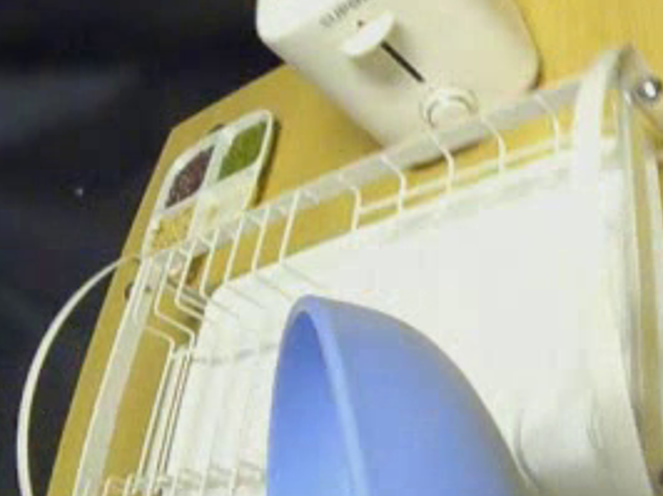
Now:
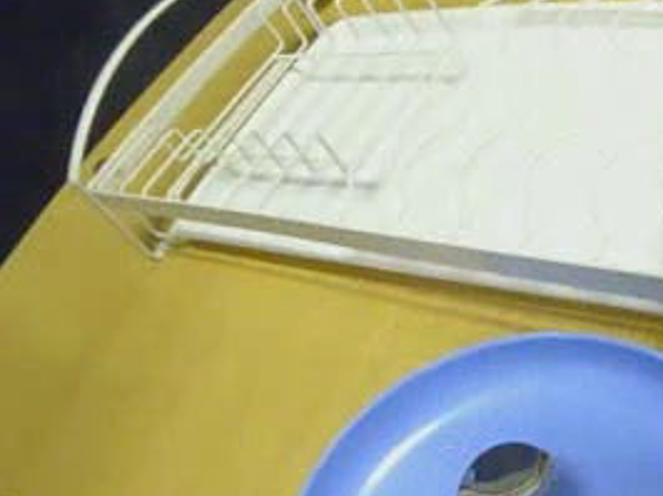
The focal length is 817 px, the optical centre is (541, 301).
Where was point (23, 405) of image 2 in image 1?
out of view
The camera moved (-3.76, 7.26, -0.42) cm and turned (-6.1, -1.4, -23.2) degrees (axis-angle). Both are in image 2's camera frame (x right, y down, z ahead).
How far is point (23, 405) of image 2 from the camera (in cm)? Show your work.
Same point in image 1: out of view, so can't triangulate
Estimated depth ~ 47.1 cm
